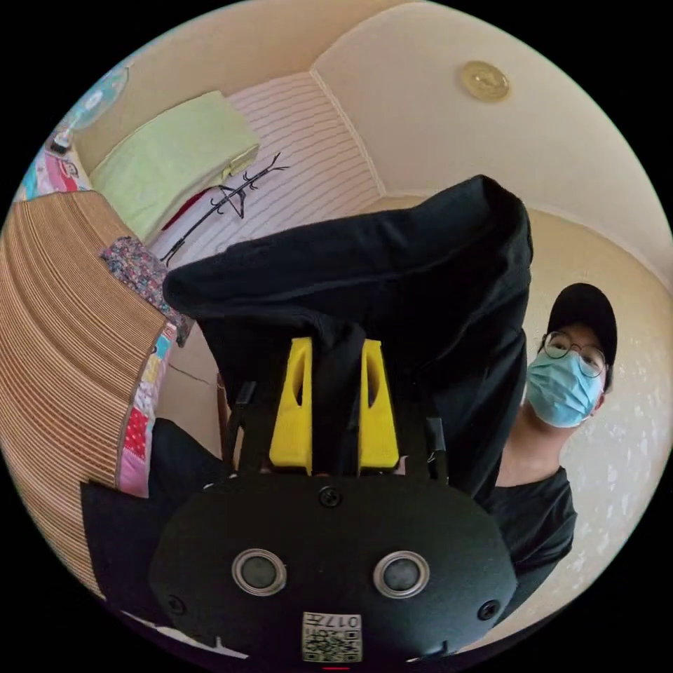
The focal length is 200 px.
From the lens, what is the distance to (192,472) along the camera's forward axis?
341 millimetres

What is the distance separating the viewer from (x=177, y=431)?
1.337ft
